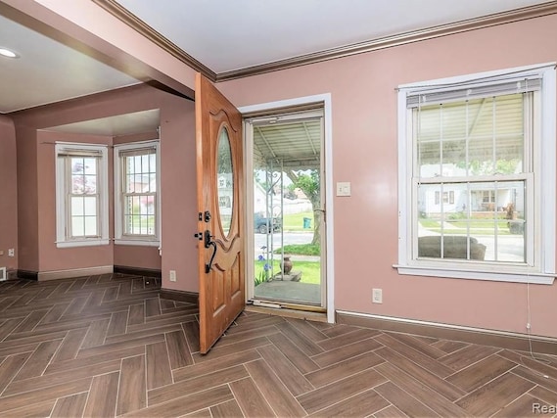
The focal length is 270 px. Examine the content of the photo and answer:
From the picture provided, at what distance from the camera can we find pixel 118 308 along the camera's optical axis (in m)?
2.96

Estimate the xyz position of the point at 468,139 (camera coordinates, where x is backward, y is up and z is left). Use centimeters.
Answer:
(-220, 58, -157)

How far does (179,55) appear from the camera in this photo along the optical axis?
8.08ft

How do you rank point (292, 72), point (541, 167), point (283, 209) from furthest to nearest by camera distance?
point (283, 209)
point (292, 72)
point (541, 167)

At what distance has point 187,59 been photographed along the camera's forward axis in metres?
2.54

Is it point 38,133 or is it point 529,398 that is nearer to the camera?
point 529,398

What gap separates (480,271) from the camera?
212 cm

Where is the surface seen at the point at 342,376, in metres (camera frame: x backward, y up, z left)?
(-1.78, -1.11, -0.43)

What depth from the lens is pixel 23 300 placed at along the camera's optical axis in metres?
3.26

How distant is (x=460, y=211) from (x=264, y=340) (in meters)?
1.97

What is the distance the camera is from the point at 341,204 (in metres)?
2.51

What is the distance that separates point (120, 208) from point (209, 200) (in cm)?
316

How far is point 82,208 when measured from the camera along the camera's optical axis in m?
4.42

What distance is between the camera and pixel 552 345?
1.96 m

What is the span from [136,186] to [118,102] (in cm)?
143

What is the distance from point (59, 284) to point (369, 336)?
168 inches

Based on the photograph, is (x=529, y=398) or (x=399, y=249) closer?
(x=529, y=398)

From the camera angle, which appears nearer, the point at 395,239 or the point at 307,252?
the point at 395,239

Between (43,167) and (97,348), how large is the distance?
3431mm

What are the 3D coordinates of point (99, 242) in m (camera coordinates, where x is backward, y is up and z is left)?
(-4.45, -0.55, 2.95)

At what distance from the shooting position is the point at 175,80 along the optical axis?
2.47 m

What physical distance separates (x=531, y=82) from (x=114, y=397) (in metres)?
3.55

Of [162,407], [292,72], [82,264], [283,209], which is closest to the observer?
[162,407]
